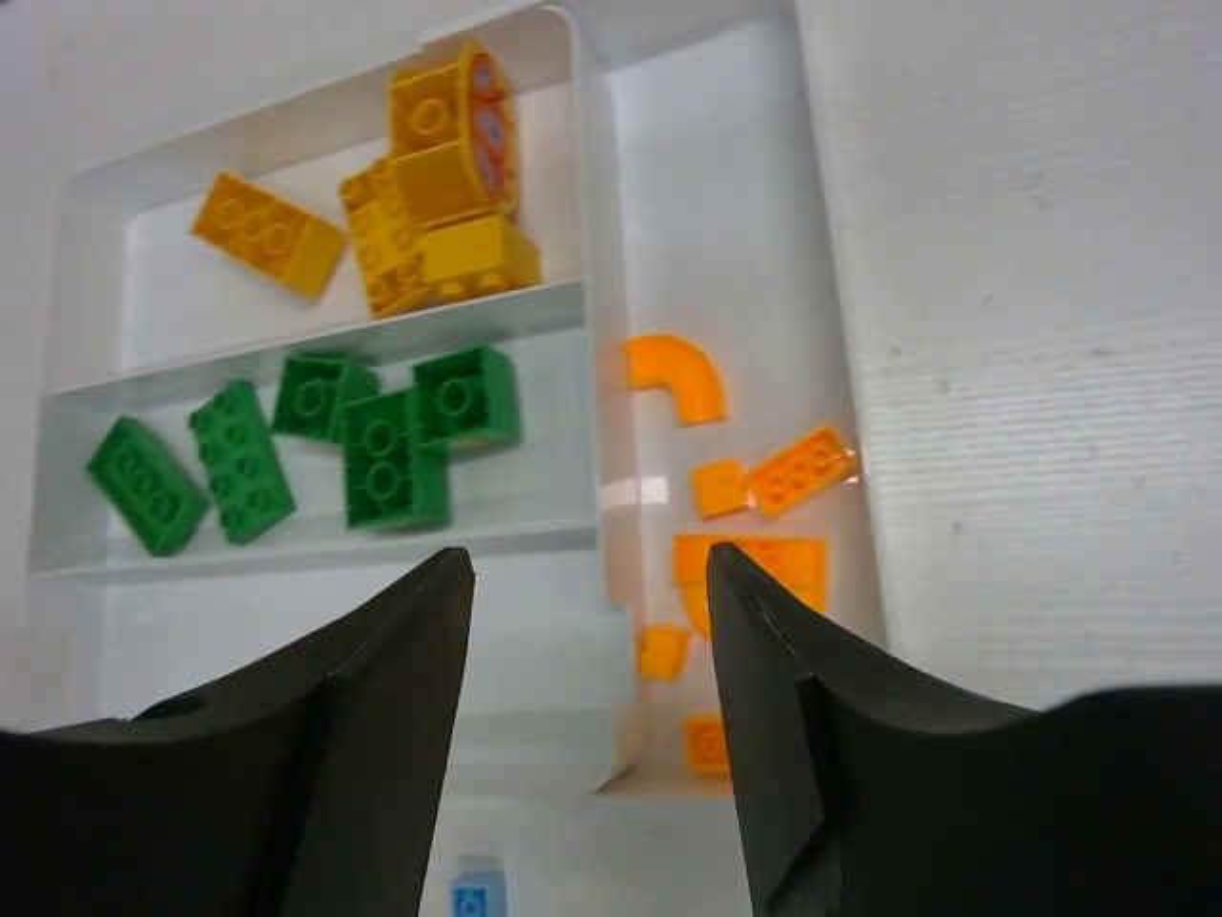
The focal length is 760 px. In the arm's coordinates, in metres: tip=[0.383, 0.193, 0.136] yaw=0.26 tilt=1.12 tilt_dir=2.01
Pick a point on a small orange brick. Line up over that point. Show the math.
Small orange brick: pixel (663, 654)
Going straight down, the gripper lands at: (716, 588)
Offset right in the image ≈ -0.014 m
Offset up in the image ≈ -0.020 m
Image right, in the arm's axes = (cos(yaw), sin(yaw)) = (cos(0.26), sin(0.26)) = (0.966, 0.257)
Image up, in the arm's axes = (-sin(yaw), cos(yaw)) = (-0.257, 0.966)
Move = offset right × image right + offset up × image up = -0.014 × (0.966, 0.257) + (-0.020) × (-0.257, 0.966) = (-0.008, -0.023) m
Target = tip + move = (0.383, 0.193) + (-0.008, -0.023) = (0.375, 0.170) m
Length of the move = √((-0.008)² + (-0.023)²) = 0.024 m
Lined up already (within 0.02 m)? 0.024 ≥ 0.02, so no
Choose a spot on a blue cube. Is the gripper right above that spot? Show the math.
Blue cube: pixel (472, 887)
Going straight down, the gripper lands at: (716, 588)
Offset right in the image ≈ -0.088 m
Offset up in the image ≈ -0.098 m
Image right, in the arm's axes = (cos(yaw), sin(yaw)) = (cos(0.26), sin(0.26)) = (0.966, 0.257)
Image up, in the arm's axes = (-sin(yaw), cos(yaw)) = (-0.257, 0.966)
Move = offset right × image right + offset up × image up = -0.088 × (0.966, 0.257) + (-0.098) × (-0.257, 0.966) = (-0.060, -0.117) m
Target = tip + move = (0.383, 0.193) + (-0.060, -0.117) = (0.323, 0.076) m
Length of the move = √((-0.060)² + (-0.117)²) = 0.131 m
Lined up (within 0.02 m)? 0.131 ≥ 0.02, so no
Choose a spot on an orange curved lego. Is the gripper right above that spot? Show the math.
Orange curved lego: pixel (669, 362)
Going straight down, the gripper lands at: (716, 588)
Offset right in the image ≈ -0.009 m
Offset up in the image ≈ 0.075 m
Image right, in the arm's axes = (cos(yaw), sin(yaw)) = (cos(0.26), sin(0.26)) = (0.966, 0.257)
Image up, in the arm's axes = (-sin(yaw), cos(yaw)) = (-0.257, 0.966)
Move = offset right × image right + offset up × image up = -0.009 × (0.966, 0.257) + 0.075 × (-0.257, 0.966) = (-0.028, 0.070) m
Target = tip + move = (0.383, 0.193) + (-0.028, 0.070) = (0.355, 0.263) m
Length of the move = √((-0.028)² + 0.070²) = 0.075 m
Lined up (within 0.02 m)? 0.075 ≥ 0.02, so no
